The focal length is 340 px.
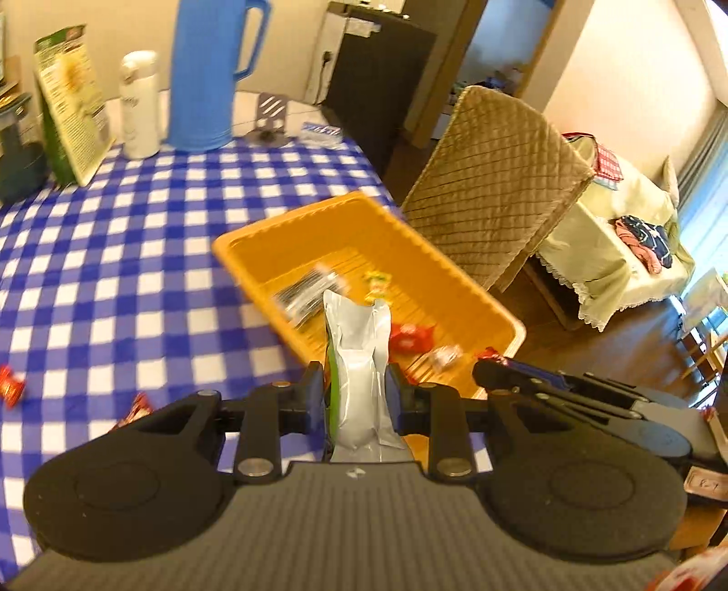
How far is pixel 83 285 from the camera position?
294 millimetres

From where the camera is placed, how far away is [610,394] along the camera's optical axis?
0.522ft

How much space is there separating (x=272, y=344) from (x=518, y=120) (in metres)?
0.79

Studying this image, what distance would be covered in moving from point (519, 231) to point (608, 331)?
1749 mm

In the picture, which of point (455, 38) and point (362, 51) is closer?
point (362, 51)

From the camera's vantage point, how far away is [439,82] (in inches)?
93.26

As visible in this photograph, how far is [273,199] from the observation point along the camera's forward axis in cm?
47.9

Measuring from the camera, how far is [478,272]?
87.3 centimetres

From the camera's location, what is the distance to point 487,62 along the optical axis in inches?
135.21

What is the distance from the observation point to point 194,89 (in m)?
0.45

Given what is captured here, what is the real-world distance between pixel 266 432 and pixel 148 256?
36.2 cm

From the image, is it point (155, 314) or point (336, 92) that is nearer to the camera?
point (155, 314)

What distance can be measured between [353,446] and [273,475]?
81 mm

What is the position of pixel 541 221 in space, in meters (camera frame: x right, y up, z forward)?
(0.443, 0.157, 0.712)

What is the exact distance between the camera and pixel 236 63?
460mm

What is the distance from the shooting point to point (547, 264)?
5.796 feet

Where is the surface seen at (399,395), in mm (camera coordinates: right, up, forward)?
(14, -35, 107)

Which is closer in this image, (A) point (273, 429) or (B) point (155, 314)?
(A) point (273, 429)

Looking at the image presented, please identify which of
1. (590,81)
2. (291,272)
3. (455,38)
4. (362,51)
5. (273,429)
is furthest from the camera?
(455,38)

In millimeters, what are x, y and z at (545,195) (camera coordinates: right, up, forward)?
(439, 214, 678)

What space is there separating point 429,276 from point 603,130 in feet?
7.12

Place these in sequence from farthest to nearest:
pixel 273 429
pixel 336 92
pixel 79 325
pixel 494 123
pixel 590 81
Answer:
pixel 590 81
pixel 336 92
pixel 494 123
pixel 79 325
pixel 273 429

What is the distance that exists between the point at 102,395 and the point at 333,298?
0.801ft
